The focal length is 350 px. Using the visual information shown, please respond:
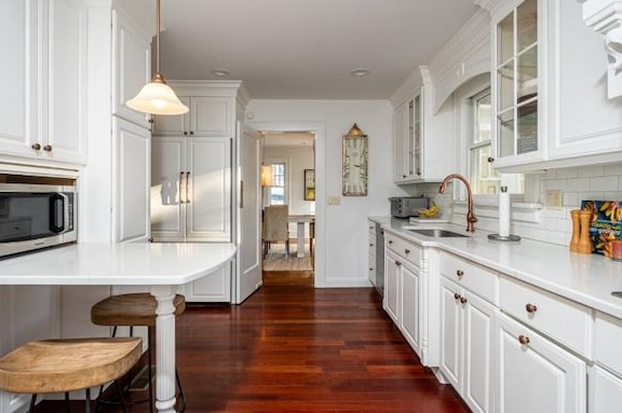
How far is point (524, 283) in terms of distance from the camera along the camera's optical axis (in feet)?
4.30

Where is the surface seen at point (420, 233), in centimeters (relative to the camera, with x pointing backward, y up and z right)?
(-290, -22, 91)

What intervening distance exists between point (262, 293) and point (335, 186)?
162 centimetres

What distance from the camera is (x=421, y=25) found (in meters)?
2.56

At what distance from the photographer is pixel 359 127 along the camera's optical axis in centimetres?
455

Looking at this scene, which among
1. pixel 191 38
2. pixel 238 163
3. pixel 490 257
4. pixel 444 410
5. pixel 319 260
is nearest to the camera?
pixel 490 257

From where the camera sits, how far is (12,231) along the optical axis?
1.57 metres

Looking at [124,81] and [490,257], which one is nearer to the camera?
[490,257]

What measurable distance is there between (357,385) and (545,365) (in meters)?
1.25

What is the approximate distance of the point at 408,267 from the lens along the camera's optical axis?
2579mm

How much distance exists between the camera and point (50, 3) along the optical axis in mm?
1795

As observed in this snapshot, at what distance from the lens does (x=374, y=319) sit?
3346 mm

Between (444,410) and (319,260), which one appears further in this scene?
(319,260)

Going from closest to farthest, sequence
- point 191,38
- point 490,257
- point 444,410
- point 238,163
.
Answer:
point 490,257, point 444,410, point 191,38, point 238,163

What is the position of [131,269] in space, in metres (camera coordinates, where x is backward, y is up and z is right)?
(-1.38, -0.24, -0.70)

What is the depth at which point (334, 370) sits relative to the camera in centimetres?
236

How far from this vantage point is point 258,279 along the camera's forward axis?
4449 millimetres

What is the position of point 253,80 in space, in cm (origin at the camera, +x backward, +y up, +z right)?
(-377, 135, -61)

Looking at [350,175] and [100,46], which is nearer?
[100,46]

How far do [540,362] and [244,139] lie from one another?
3384 mm

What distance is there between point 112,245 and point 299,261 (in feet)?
14.5

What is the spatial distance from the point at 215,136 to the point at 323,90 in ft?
4.43

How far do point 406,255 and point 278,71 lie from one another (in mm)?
2176
